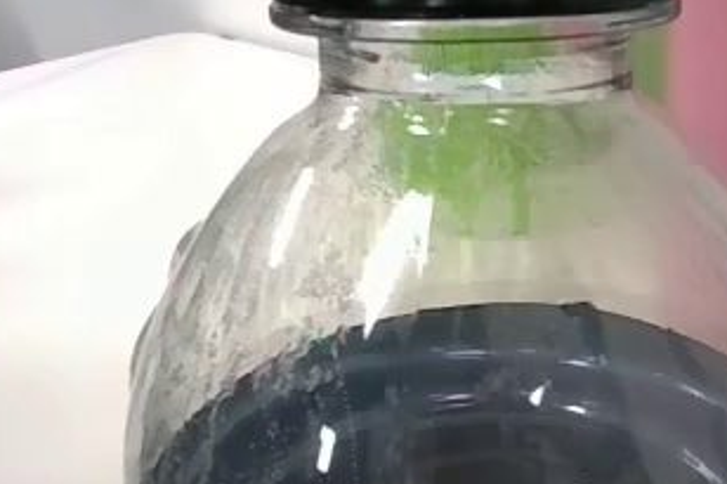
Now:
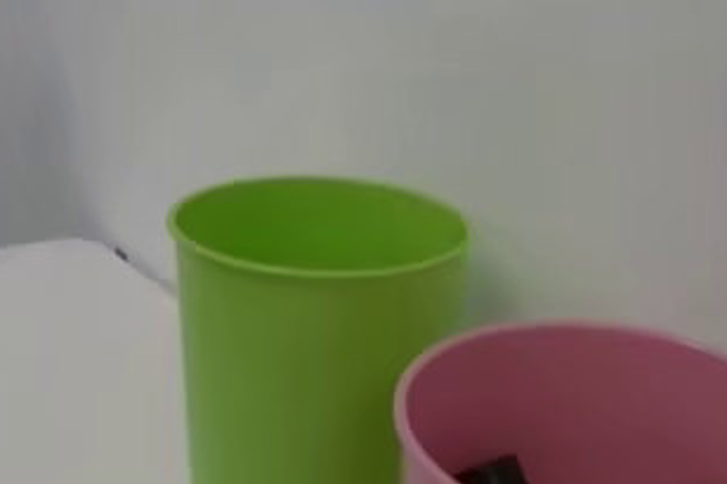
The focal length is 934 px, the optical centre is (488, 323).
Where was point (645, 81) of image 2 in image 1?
out of view
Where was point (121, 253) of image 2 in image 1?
[226, 44]
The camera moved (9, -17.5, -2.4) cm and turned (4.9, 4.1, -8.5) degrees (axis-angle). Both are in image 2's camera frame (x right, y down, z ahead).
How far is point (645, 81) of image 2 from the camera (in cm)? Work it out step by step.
Same point in image 1: out of view, so can't triangulate
Depth ~ 46.7 cm
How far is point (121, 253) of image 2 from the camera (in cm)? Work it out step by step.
Same point in image 1: (226, 44)
Lens distortion: small
Corrected for the turn = (226, 44) rotated by (-4.9, -4.1, 8.5) degrees = (198, 84)
Shift in y = 84 - 253 = -169 px
Pixels from centre = 84 - 323 = -239 px
Depth = (focal length * move down - pixels from centre * move ahead) / shift = (934 * (-17.5) - (-239) * (-2.4)) / (-169) = (-16345 - 573.6) / (-169) = -16918.6 / (-169) = 100.1 cm
